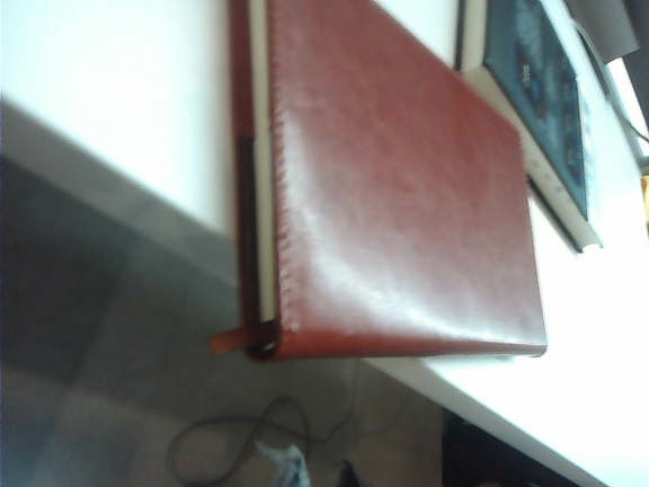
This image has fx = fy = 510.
In which direction and by how much should the end effector translate sideways to align with the red book at [394, 192]? Use mm. Digits only. Use signs: + is right. +18
How much further along its pointing direction must the tool tip go to reach the level of the red book at [394, 192]? Use mm. Digits only. 126
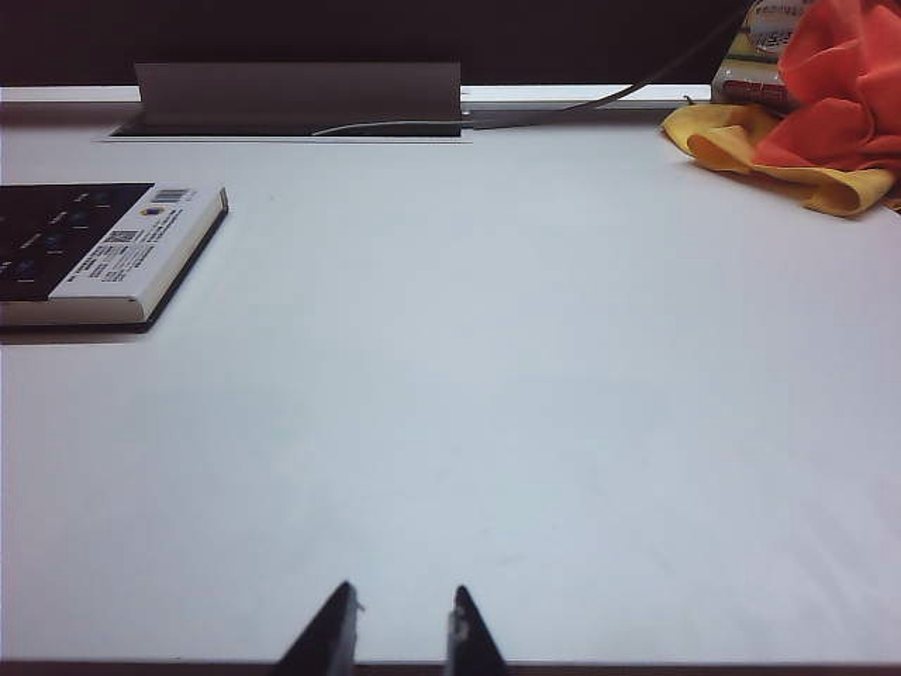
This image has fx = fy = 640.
In which direction and by how much should the end effector translate sideways to align with the black book at [85, 247]? Use mm. Digits only. Use signs: + is right. -237
How much further along its pointing direction must the tool tip go to reach the level of the black book at [85, 247]? Use mm. Digits only. 314
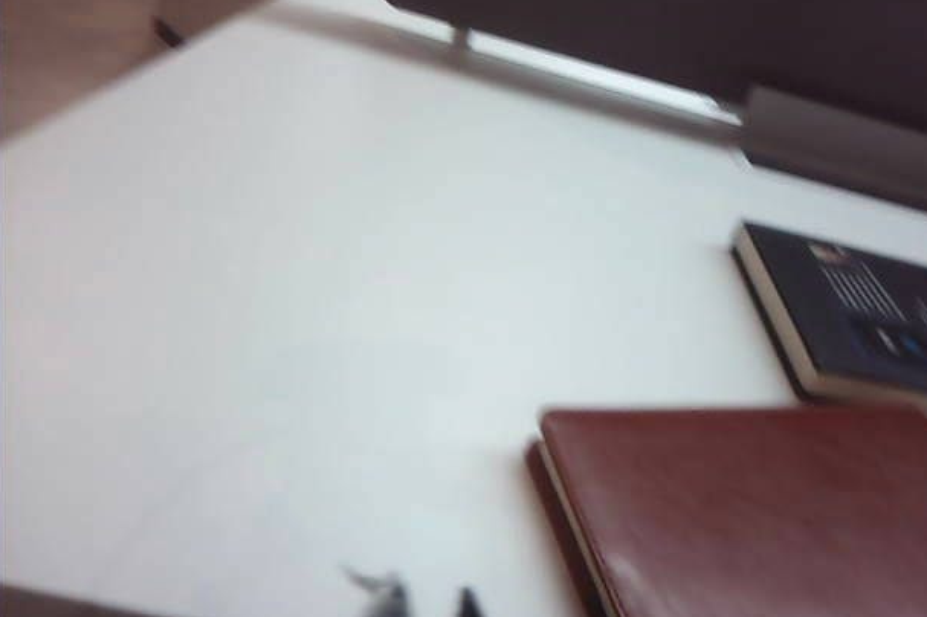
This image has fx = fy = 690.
In which direction and by how much should the end effector translate sideways to align with the red book at [775, 547]? Use mm. Digits only. Use signs: + is right. +111
How much further along its pointing direction must the tool tip go to reach the level of the black book at [874, 318]? Use mm. Digits only. 314
